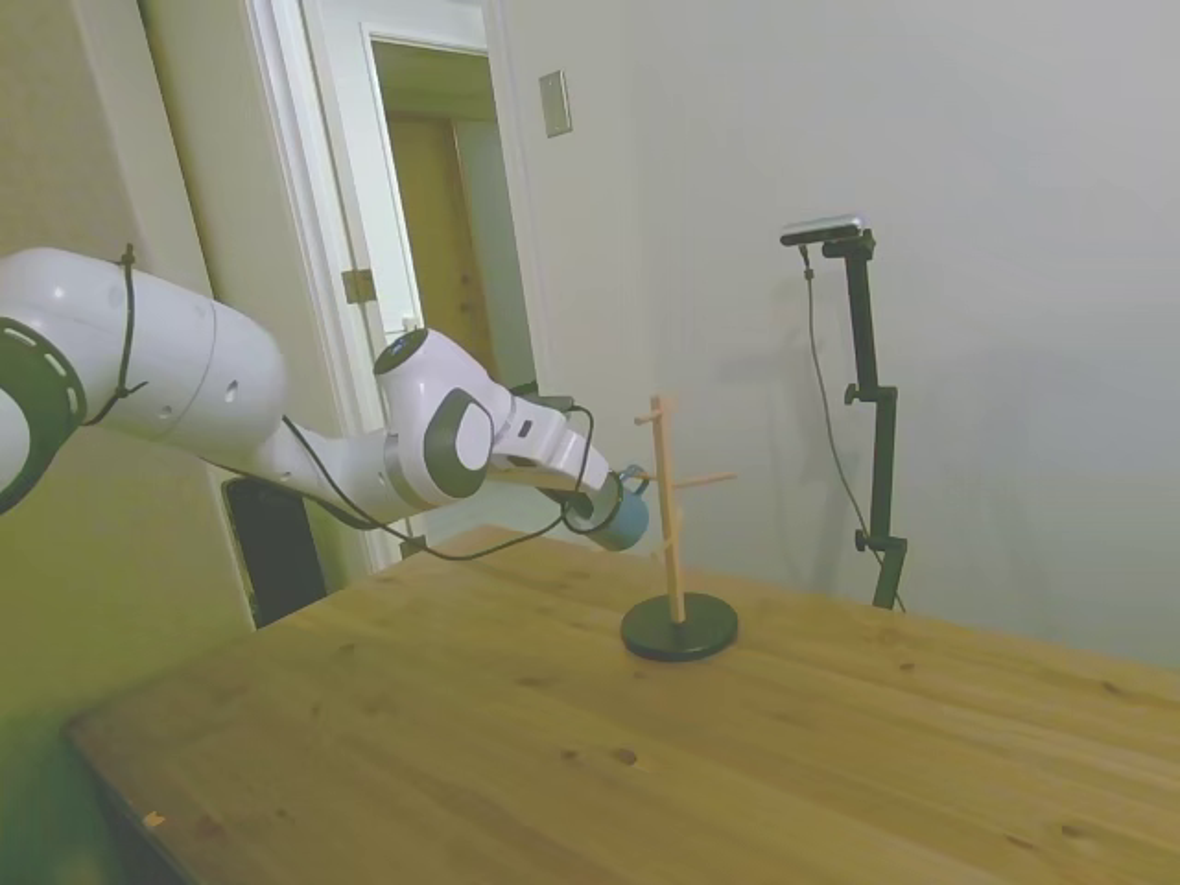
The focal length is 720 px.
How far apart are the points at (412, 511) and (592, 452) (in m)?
0.206
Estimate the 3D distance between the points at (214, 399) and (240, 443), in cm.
5.0
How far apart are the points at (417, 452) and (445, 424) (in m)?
0.037
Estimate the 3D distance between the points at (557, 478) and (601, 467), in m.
0.054
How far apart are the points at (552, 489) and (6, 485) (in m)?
0.576
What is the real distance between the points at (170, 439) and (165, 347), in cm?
7.3
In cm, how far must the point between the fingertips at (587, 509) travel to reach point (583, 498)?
3.0
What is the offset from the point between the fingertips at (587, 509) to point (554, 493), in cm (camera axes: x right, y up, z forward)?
-4.1, 2.5, -4.7
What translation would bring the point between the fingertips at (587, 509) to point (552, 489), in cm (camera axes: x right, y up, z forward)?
-4.3, 3.0, -5.7
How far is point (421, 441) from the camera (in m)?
0.669
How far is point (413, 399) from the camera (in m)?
0.689
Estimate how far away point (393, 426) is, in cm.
69.0
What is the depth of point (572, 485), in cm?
82.4
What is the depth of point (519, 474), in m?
0.864
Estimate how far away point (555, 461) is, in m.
0.774
